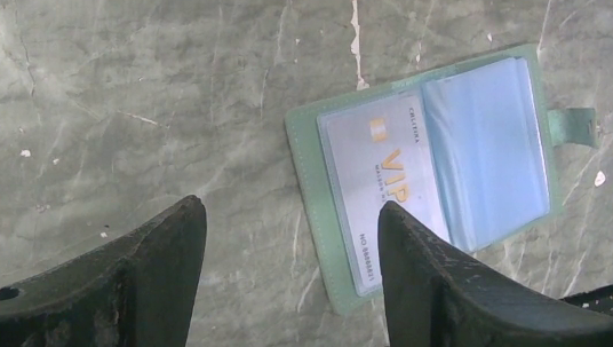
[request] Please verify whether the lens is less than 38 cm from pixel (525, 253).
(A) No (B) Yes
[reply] B
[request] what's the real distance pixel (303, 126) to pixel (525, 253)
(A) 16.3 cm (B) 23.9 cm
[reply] A
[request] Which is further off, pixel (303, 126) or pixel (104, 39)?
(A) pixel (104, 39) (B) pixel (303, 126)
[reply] B
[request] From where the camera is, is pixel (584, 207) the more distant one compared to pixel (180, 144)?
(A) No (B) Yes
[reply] B
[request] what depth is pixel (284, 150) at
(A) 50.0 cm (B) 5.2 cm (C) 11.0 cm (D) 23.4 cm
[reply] D
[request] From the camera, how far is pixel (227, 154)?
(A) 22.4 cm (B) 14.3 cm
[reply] A
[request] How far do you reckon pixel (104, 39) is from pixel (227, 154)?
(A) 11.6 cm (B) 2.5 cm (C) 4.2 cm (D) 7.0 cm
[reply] D
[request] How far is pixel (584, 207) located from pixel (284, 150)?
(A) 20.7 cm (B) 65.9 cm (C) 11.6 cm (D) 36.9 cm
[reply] A
